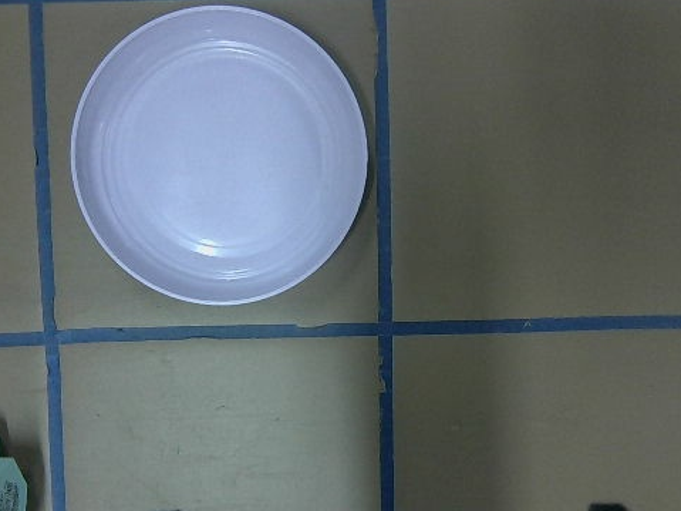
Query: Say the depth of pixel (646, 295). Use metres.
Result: 0.479 metres
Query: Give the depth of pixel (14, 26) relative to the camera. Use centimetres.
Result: 46.9 centimetres
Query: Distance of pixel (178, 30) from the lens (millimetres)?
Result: 453 millimetres
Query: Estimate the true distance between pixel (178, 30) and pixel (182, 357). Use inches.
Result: 9.0 inches
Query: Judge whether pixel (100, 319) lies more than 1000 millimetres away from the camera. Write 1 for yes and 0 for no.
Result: 0
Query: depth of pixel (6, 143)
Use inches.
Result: 18.5 inches
